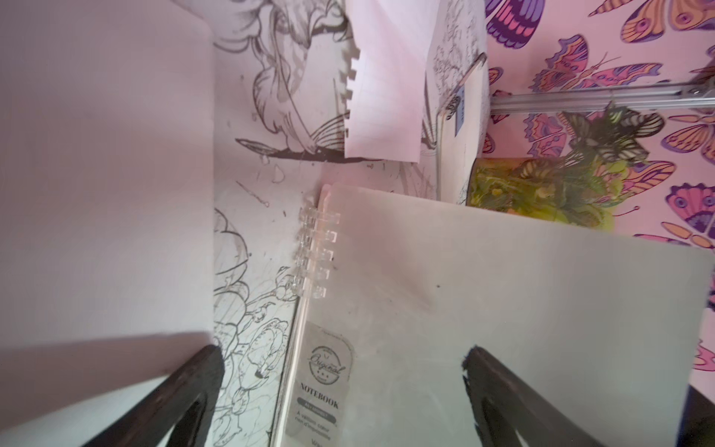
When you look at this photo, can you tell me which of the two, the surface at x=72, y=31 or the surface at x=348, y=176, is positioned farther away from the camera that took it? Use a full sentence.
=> For the surface at x=72, y=31 versus the surface at x=348, y=176, the deeper object is the surface at x=348, y=176.
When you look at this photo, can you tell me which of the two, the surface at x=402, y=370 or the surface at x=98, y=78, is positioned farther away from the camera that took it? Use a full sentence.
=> For the surface at x=402, y=370 versus the surface at x=98, y=78, the deeper object is the surface at x=402, y=370.
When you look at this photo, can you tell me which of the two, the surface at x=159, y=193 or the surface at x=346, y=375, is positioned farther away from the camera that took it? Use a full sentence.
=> For the surface at x=159, y=193 versus the surface at x=346, y=375, the deeper object is the surface at x=346, y=375.
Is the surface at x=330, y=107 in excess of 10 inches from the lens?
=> no
